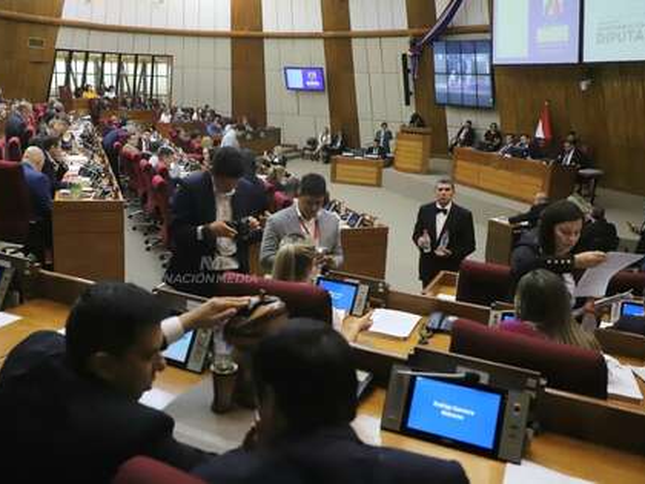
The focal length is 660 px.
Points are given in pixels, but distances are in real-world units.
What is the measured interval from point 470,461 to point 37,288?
212 cm

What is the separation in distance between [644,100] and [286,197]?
22.2 feet

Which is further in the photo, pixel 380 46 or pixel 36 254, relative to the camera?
pixel 380 46

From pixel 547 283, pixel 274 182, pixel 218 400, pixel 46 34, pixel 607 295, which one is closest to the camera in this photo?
pixel 218 400

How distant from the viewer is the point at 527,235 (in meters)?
3.59

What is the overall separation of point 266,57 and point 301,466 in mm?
19330

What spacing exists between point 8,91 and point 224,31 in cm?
675

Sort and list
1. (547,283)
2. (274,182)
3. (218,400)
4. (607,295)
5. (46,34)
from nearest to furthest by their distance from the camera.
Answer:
(218,400) < (547,283) < (607,295) < (274,182) < (46,34)

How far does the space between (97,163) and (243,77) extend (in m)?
12.4

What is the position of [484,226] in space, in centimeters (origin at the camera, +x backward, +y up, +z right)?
(-1034, 23, 245)

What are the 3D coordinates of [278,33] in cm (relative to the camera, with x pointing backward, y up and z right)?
(-1918, 604, -127)

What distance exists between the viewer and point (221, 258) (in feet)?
11.6

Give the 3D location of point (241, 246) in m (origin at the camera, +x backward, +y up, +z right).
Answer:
(-3.73, -0.03, -0.46)

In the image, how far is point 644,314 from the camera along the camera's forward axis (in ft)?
12.0

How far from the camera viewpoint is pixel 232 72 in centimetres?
1997

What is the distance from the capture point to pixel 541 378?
2017 mm

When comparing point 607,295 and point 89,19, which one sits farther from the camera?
point 89,19

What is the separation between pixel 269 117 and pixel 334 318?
1791 cm

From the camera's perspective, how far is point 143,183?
832cm

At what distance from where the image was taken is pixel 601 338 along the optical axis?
3213 mm

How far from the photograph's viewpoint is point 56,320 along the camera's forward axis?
2.78 metres

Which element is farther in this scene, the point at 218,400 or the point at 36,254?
the point at 36,254

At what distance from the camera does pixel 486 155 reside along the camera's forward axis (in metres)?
12.4
